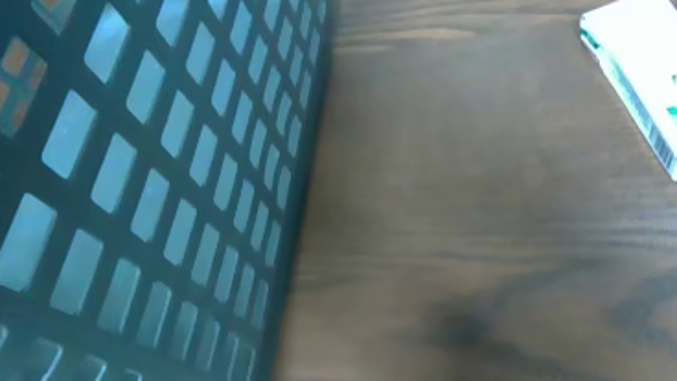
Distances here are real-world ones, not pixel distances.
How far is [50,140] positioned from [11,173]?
0.018 m

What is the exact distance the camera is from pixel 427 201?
37.2 centimetres

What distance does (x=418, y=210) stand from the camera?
37.2cm

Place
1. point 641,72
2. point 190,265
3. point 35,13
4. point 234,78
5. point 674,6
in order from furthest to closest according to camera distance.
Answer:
point 674,6, point 641,72, point 234,78, point 190,265, point 35,13

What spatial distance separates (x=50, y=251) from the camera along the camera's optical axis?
17.2cm

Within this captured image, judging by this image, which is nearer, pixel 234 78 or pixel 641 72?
pixel 234 78

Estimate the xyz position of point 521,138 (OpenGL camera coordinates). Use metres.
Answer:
(0.115, 0.032, -0.372)

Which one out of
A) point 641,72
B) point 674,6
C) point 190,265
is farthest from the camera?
point 674,6

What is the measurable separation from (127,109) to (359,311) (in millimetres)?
193

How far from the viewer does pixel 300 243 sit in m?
0.386

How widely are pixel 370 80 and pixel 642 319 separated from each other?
0.241 meters

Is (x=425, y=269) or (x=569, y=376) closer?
(x=569, y=376)

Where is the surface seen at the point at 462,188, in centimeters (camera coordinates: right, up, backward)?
(7.7, 0.1, -36.9)

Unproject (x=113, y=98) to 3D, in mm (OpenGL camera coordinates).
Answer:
(-73, 30, -201)

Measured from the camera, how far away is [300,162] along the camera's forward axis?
0.380 m

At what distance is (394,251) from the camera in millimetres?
363

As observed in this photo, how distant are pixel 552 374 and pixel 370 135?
0.639 ft

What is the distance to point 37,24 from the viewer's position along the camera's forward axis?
0.168m

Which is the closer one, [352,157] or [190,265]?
[190,265]

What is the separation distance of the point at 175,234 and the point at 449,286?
0.168 m

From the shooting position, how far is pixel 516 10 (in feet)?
1.392

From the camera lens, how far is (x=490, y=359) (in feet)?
1.030

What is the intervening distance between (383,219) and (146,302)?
18.5 cm
